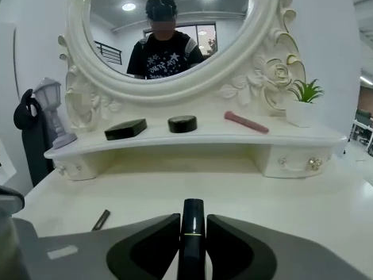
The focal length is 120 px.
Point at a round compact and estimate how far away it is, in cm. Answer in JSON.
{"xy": [182, 124], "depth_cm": 18.0}
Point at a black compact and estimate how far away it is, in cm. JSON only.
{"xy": [124, 129], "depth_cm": 18.4}
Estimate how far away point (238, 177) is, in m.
0.219
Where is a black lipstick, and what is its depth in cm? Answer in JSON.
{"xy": [191, 243], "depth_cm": 9.2}
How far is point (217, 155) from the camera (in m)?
0.291
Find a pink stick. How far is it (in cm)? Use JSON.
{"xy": [245, 123], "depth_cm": 18.9}
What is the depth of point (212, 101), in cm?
24.7
